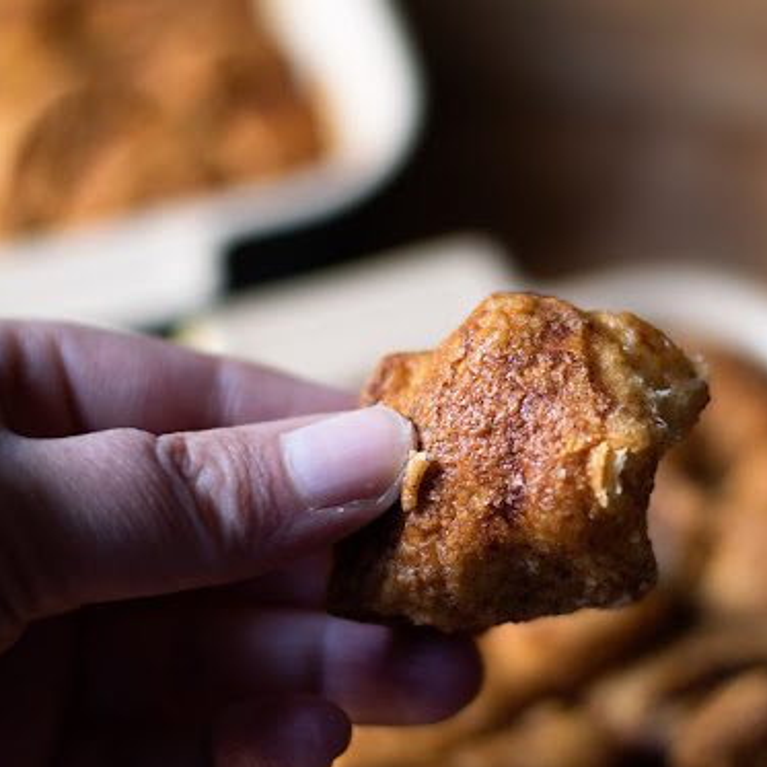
**Question:** the piece of monkey bread @ <521, 467>, width
Use m.
**Answer:** 0.044m.

**Question:** Estimate how far from the lens the piece of monkey bread @ <521, 467> is. Use m.
**Answer:** 0.256m.

